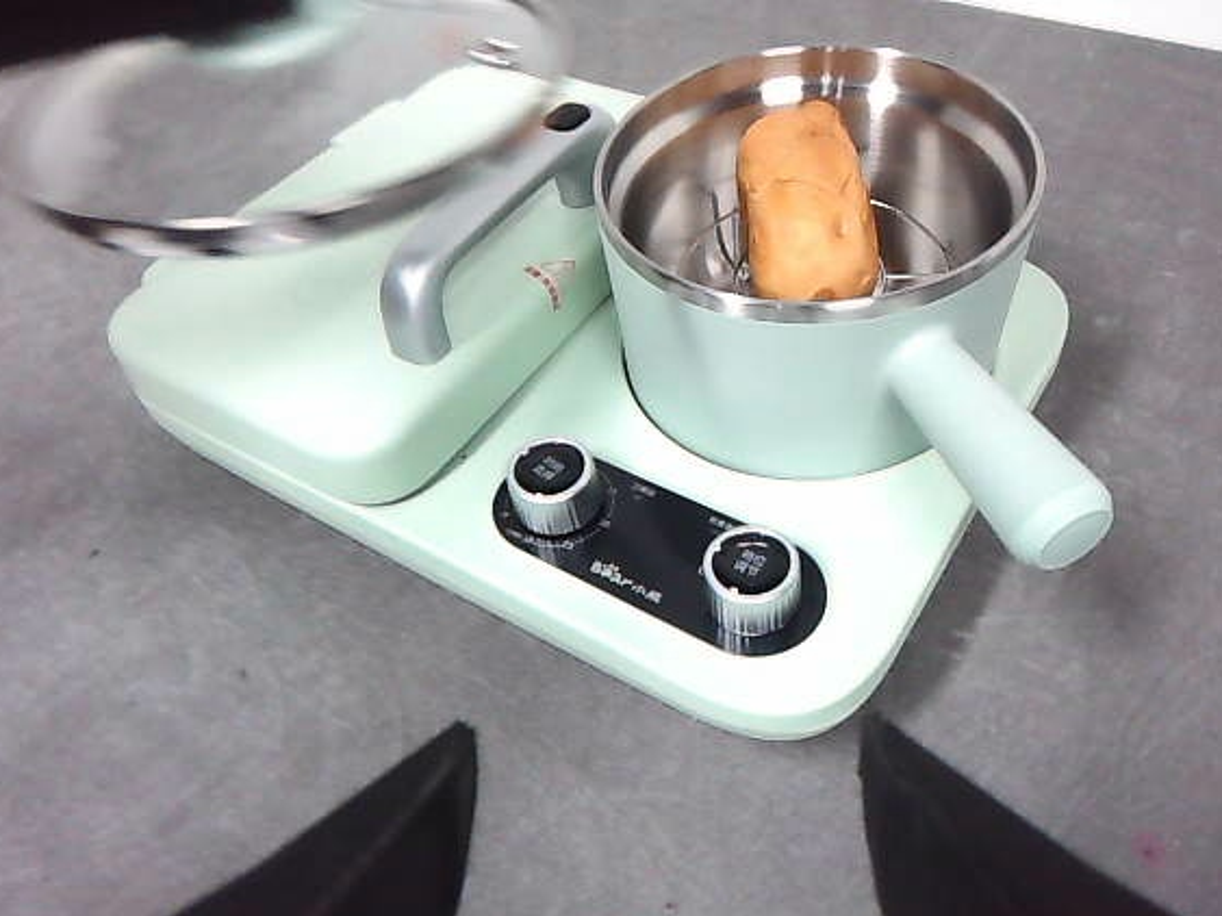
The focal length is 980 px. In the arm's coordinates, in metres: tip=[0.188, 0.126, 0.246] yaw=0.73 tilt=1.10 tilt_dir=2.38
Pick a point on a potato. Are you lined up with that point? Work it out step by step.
Potato: at (808, 200)
Going straight down, the gripper lands: below the picture
Gap right in the picture ≈ 0.039 m
Gap up in the picture ≈ 0.256 m
Picture right, in the arm's axes = (cos(yaw), sin(yaw)) = (cos(0.73), sin(0.73)) = (0.745, 0.667)
Picture up, in the arm's axes = (-sin(yaw), cos(yaw)) = (-0.667, 0.745)
Move = gap right × picture right + gap up × picture up = 0.039 × (0.745, 0.667) + 0.256 × (-0.667, 0.745) = (-0.142, 0.217) m
Target = tip + move = (0.188, 0.126) + (-0.142, 0.217) = (0.046, 0.343) m
Length of the move = √((-0.142)² + 0.217²) = 0.259 m
Lined up (within 0.02 m)? 0.259 ≥ 0.02, so no
